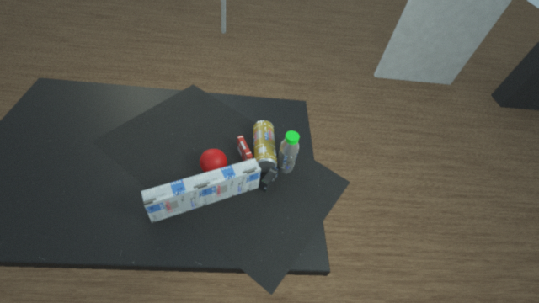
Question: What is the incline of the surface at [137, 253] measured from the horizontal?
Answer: 0°

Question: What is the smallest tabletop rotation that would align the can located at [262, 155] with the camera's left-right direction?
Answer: 86°

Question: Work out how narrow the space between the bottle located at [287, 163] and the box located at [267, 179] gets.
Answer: 22 millimeters

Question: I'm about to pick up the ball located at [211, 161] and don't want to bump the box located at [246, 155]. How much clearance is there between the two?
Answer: 46 millimeters

